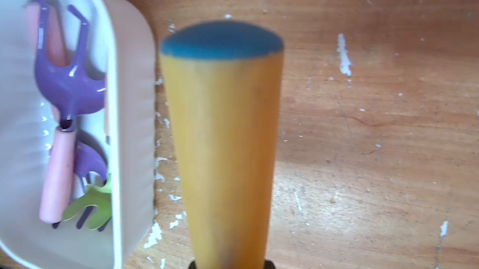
### Which should you avoid if you want the smaller object, the white storage box near [9, 123] or the pink handle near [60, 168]?
the white storage box

### Which would more easily pass through a narrow gap, the pink handle or the white storage box near [9, 123]?
the pink handle

### In a selfie-style mirrored version of this photo, is the white storage box near [9, 123] on the right side?
yes

### If the image were mistakenly rotated 180 degrees, which side of centre would the pink handle land on, right or left?
right

